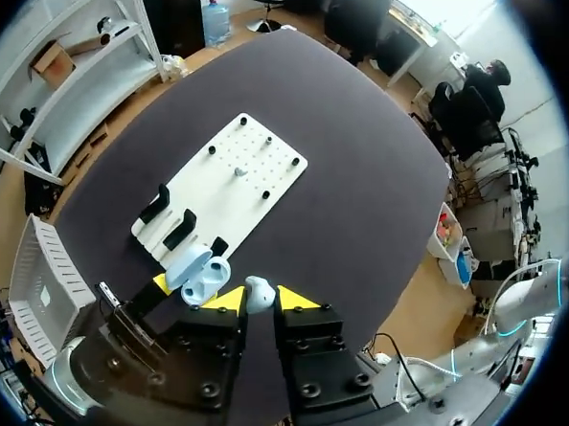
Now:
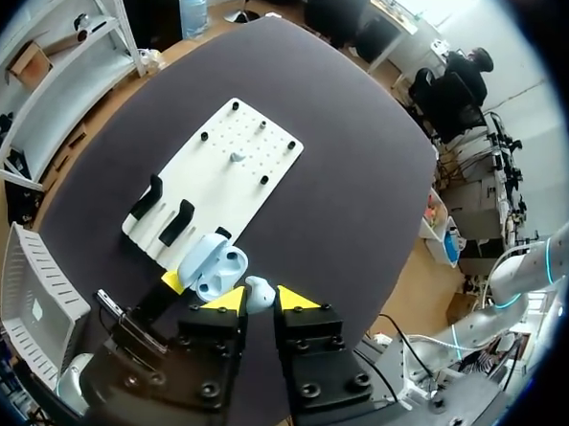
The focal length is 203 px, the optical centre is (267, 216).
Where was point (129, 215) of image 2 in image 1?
[138, 219]
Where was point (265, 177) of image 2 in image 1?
[267, 192]
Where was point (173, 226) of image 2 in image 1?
[177, 232]
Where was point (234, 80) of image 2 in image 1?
[244, 96]
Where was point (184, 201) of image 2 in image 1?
[187, 210]
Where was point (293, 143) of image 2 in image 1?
[297, 159]
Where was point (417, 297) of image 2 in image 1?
[425, 317]
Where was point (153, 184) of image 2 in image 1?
[161, 192]
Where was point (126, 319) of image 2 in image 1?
[120, 310]
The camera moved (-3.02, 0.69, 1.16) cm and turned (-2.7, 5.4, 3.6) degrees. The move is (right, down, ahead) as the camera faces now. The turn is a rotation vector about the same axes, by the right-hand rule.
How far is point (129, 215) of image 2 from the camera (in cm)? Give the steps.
Match in image 1: (138, 219)
Lens distortion: too large to triangulate
Depth by eye: about 26.3 cm
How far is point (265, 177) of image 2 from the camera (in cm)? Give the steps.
Match in image 1: (267, 192)
Lens distortion: small
Corrected for the turn = (267, 192) rotated by (2.7, -5.4, -3.6) degrees = (246, 183)
Parallax in x = 246 - 265 = -19 px
Pixels from centre = 246 - 267 = -21 px
Depth = (focal length * move right - pixels from centre * move ahead) / parallax = (203 * (-3.02) - (-21) * 1.16) / (-19) = (-613.06 - (-24.36)) / (-19) = -588.7 / (-19) = 31.0 cm
